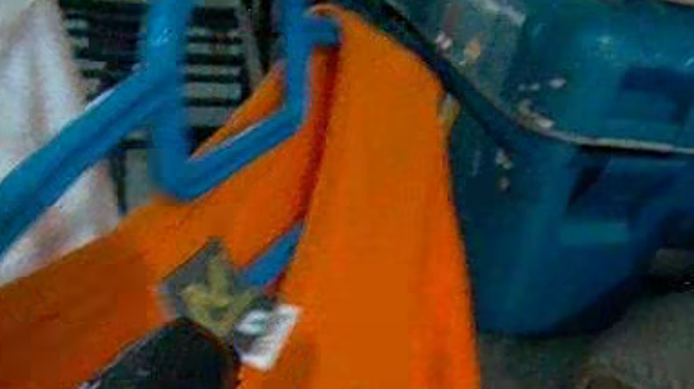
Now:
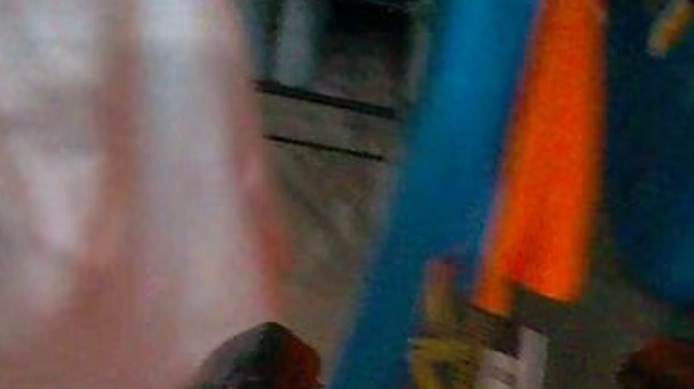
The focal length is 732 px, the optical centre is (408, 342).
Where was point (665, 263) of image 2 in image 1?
[492, 305]
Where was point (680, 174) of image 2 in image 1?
[483, 231]
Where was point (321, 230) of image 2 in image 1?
hidden
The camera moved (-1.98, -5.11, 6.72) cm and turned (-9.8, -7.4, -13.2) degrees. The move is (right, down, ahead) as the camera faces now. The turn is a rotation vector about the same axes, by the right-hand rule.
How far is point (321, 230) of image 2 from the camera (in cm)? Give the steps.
Match in image 1: hidden, so can't triangulate
Depth ≈ 107.3 cm
